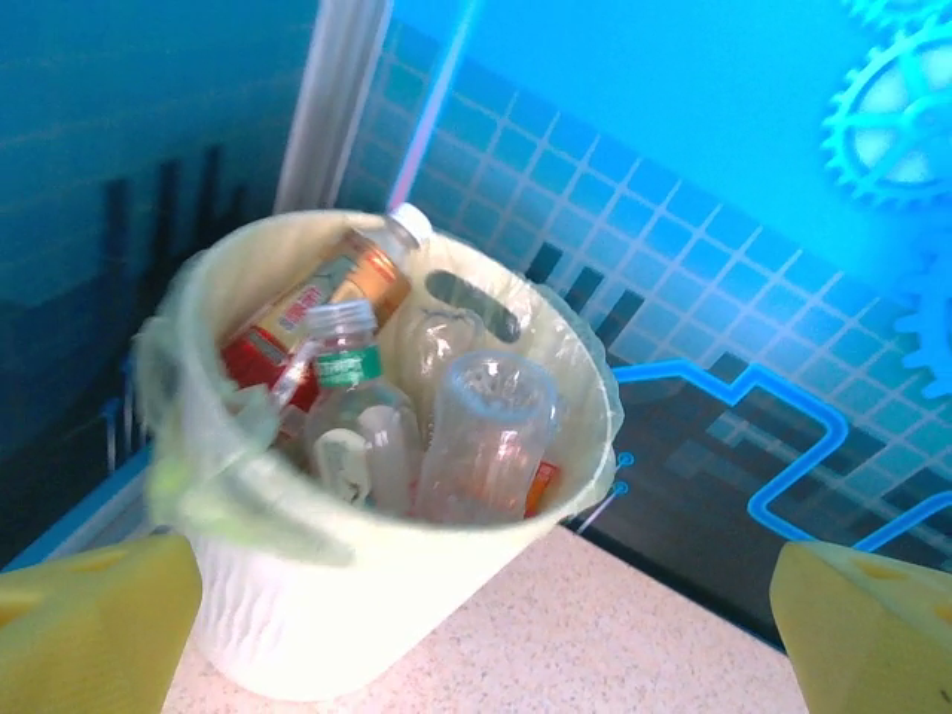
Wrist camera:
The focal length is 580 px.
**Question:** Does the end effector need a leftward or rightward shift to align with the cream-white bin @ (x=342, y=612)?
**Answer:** Easy: left.

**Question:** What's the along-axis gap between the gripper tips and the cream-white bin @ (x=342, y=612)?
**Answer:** 15.2 centimetres from the fingertips.

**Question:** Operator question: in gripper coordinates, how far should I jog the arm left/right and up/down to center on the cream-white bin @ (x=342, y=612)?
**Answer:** Go 7.8 centimetres left and 19.9 centimetres down.

